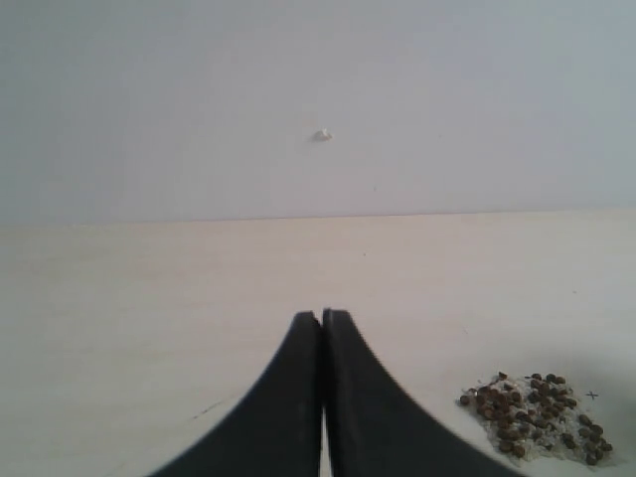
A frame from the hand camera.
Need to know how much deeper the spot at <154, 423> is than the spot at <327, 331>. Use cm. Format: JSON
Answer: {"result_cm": 26.2}
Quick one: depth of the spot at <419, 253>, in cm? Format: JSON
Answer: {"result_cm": 63.1}
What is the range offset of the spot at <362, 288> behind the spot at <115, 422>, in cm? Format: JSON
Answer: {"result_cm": 18.2}
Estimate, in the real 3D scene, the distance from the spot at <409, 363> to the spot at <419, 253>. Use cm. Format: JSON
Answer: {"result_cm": 21.7}
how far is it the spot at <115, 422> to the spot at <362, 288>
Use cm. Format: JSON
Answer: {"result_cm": 27.9}
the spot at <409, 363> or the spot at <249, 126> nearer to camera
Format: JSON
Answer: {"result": "spot at <409, 363>"}
